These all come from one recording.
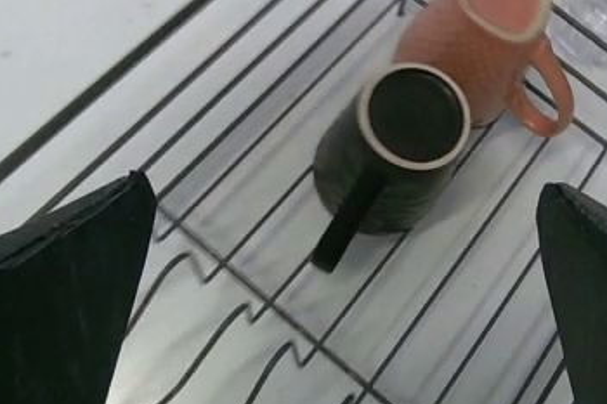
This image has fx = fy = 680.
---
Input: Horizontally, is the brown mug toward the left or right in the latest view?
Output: Right
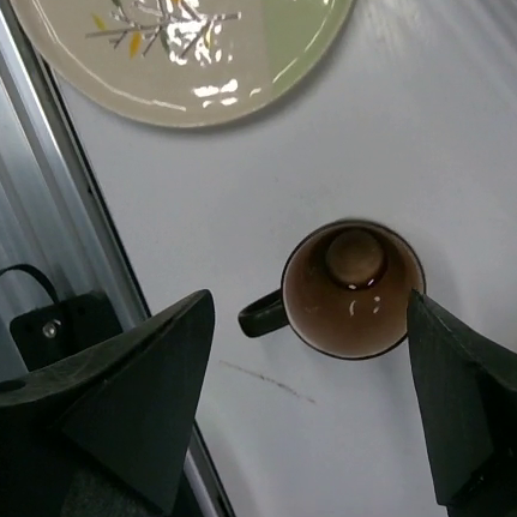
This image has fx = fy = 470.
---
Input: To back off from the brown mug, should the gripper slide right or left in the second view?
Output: Left
